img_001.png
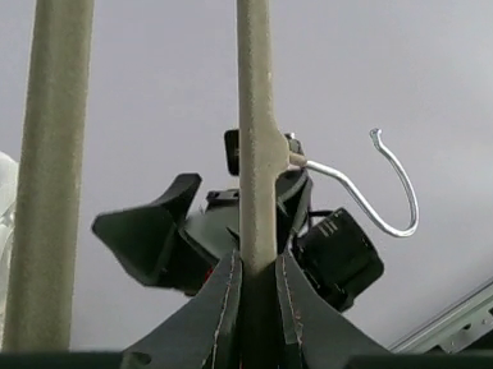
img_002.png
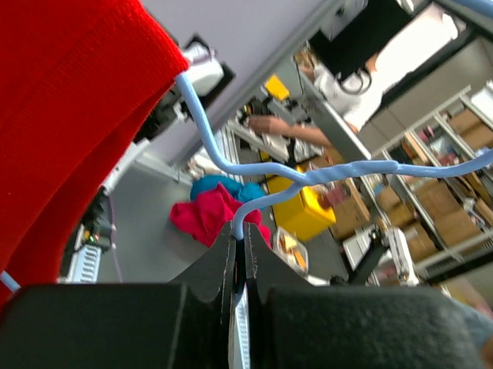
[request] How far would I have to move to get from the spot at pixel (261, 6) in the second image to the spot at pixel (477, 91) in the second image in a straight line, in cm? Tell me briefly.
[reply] approx 407.0 centimeters
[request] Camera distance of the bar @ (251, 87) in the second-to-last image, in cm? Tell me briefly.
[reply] 13.5 centimeters.
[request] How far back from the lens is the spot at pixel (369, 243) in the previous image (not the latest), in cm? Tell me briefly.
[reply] Depth: 42.7 centimeters.
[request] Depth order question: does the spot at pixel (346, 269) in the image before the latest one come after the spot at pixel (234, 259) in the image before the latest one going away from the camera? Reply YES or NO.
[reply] YES
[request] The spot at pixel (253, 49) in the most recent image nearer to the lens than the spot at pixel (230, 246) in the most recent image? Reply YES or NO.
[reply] NO
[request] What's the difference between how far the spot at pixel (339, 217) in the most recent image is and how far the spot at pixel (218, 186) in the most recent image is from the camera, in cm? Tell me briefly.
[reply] Around 272.3 centimeters deeper.
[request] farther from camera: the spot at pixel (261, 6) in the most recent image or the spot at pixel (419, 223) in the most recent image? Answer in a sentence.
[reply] That would be the spot at pixel (419, 223) in the most recent image.
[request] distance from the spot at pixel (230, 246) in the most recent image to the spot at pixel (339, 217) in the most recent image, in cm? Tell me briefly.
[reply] About 357.3 centimeters apart.
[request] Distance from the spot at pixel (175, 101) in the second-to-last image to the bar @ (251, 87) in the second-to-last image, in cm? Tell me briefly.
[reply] Around 61.9 centimeters, point to point.
